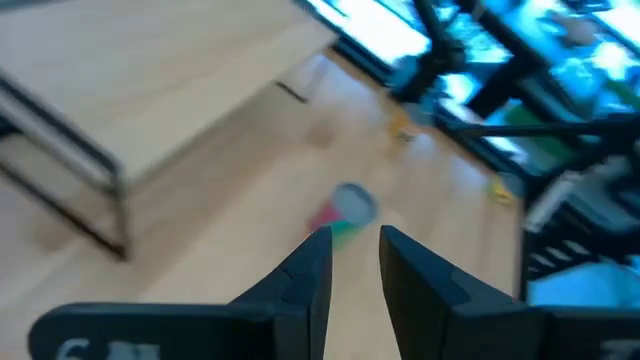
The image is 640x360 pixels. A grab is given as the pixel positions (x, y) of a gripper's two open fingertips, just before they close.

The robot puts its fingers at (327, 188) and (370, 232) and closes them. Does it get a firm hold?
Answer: Yes

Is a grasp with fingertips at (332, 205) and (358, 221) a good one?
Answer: No

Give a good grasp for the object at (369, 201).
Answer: [[322, 192], [366, 237]]

